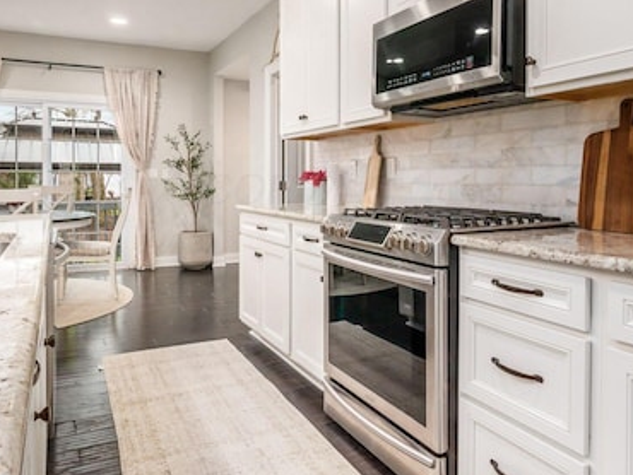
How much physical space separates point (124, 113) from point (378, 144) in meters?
3.78

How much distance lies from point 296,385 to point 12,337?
230 centimetres

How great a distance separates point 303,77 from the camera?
3097 millimetres

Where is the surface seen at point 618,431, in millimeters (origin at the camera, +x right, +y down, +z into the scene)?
(739, 471, 1365)

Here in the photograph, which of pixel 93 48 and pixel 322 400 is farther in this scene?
pixel 93 48

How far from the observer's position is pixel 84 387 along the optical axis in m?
2.73

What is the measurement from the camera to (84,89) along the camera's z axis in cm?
544

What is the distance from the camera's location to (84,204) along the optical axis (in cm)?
572

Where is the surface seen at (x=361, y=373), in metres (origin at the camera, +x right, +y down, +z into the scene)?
(0.18, 0.56, 2.21)

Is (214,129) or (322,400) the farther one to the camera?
(214,129)

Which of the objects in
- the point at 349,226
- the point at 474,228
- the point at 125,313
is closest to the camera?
the point at 474,228

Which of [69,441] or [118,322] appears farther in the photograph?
[118,322]

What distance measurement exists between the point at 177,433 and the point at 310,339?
0.80 m

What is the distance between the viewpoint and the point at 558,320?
147 cm

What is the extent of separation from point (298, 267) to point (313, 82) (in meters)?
1.11

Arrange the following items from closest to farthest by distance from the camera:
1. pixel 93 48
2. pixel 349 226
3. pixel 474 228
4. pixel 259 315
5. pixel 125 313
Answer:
pixel 474 228, pixel 349 226, pixel 259 315, pixel 125 313, pixel 93 48

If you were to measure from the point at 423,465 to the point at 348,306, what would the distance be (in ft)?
2.22

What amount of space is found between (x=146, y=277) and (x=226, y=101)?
92.6 inches

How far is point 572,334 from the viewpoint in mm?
1444

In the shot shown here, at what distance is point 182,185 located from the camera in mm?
6033

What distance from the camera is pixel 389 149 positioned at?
297cm

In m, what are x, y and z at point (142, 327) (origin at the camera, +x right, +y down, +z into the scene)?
(-1.29, 0.65, 3.73)

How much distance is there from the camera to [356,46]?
2.61 metres
